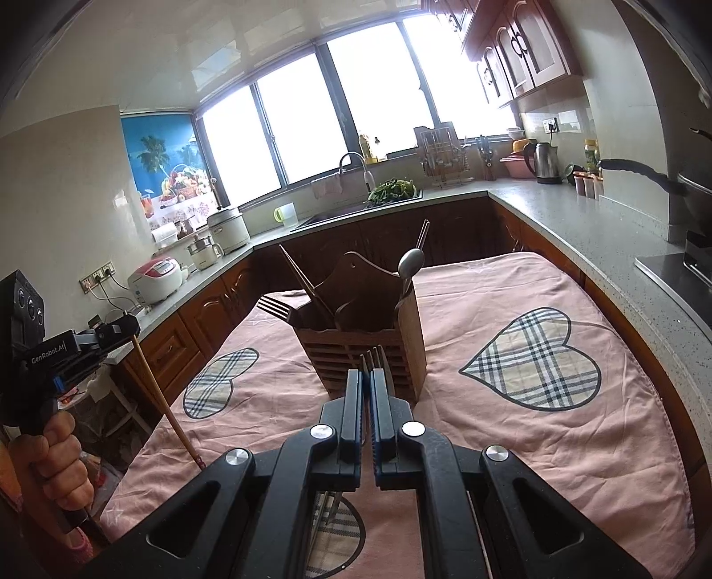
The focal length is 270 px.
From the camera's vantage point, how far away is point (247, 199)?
229.0 cm

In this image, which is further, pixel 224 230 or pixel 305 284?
pixel 224 230

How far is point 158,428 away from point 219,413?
0.536ft

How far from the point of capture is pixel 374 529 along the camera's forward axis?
0.653 feet

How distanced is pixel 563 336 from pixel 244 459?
16.48 inches

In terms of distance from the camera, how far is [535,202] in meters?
0.803

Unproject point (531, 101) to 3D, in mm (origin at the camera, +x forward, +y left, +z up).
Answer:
(979, -948, 1134)

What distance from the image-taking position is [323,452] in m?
0.073

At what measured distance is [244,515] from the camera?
0.050 metres

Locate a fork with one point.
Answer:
[376, 356]

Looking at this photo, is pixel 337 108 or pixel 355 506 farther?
pixel 337 108

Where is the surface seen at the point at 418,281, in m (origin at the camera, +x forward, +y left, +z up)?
(0.632, -0.133, 0.057)

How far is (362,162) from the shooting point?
5.488 ft

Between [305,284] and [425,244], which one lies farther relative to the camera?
[425,244]

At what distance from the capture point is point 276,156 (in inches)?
79.62

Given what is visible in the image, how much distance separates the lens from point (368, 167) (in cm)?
175.3

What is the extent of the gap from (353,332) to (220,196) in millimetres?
2604

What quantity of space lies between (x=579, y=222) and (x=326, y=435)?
80.5 centimetres
